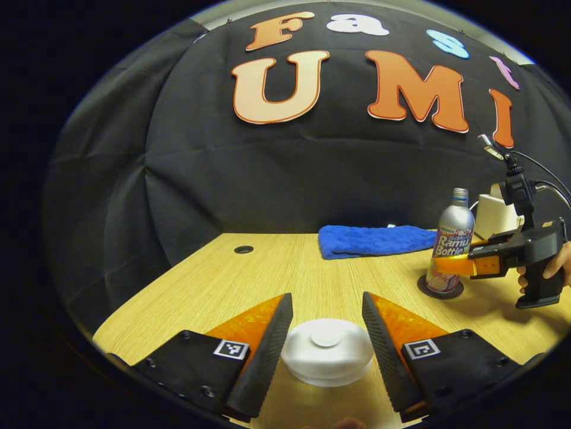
### How far does pixel 295,142 lie from the point of view of this shot (inches)? A rough figure will do.
21 inches

### How far does pixel 323,263 lie from the point of view of this shot (inches)? A rough figure will do.
16 inches

### How far does pixel 414,126 lie from the point of view of this shot (inches)? A rough figure will do.
16 inches

### How far does pixel 321,179 lie from the point of view of this shot (inches)? A rough figure will do.
22 inches

### How far does pixel 468,146 lie from the point of view of this shot (inches)? A rough figure will do.
15 inches

### How far does pixel 186,262 lie from the point of view of this shot (inches)? A rough figure will do.
18 inches

### Kindly provide the distance between pixel 253,147 and pixel 414,126. (in inches) A rough figure will do.
19 inches

### Depth reading at pixel 253,147 (inches)? A rough figure will do.
22 inches

